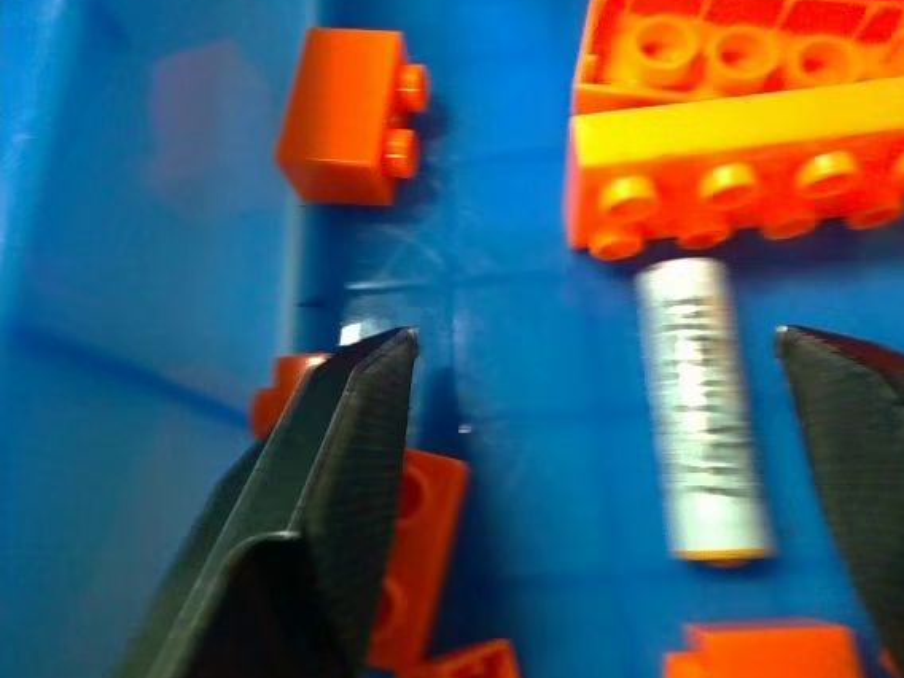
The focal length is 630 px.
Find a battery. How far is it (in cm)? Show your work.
Pixel: (701, 411)
Endpoints: (672, 259), (724, 562)
Size in the image = √((724 − 672)² + (562 − 259)²) = 307 px
Real size ≈ 4.9 cm
Depth = focal length × real size / size in the image = 630 × 4.9 / 307 = 10.1 cm
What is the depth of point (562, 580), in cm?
10.0
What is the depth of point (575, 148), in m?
0.099
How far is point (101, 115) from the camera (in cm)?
7.5
